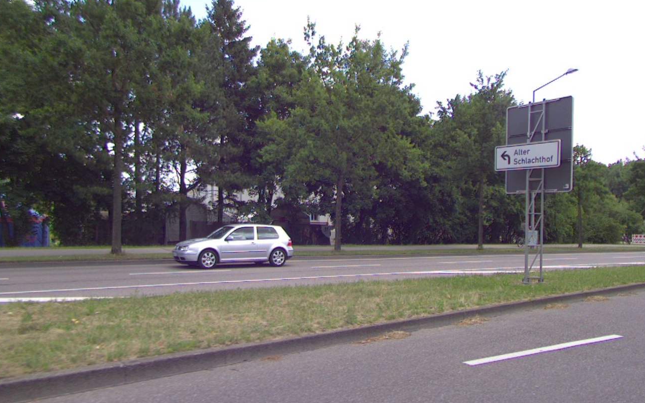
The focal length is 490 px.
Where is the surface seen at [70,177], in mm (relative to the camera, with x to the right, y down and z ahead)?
(-13584, -1265, 25956)

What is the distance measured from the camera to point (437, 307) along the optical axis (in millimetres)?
7177

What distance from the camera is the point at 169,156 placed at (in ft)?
90.9

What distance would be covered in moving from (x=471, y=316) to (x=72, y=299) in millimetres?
5659

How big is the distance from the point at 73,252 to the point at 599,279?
594 inches

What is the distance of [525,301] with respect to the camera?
27.9 feet

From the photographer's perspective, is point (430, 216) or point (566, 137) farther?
point (430, 216)

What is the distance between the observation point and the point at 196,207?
35234 millimetres

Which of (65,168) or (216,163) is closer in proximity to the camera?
(65,168)

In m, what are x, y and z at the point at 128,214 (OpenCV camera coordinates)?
(-11.63, 0.72, 28.85)

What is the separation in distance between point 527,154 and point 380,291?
539 cm

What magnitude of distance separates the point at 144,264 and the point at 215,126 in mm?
15591

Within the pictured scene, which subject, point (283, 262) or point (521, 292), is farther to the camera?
point (283, 262)

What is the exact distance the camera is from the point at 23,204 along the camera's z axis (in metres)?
24.0

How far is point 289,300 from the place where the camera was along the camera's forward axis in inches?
284

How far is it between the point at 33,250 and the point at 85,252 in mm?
2284

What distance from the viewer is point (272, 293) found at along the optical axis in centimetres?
782

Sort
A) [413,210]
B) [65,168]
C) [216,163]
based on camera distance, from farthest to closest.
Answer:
1. [413,210]
2. [216,163]
3. [65,168]

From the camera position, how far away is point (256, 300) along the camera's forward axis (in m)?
7.16

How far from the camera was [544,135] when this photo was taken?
11027 millimetres

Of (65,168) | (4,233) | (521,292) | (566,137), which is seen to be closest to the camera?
(521,292)

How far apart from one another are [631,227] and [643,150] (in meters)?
35.5

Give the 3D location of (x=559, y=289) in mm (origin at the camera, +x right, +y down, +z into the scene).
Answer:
(4396, 1592, 9427)
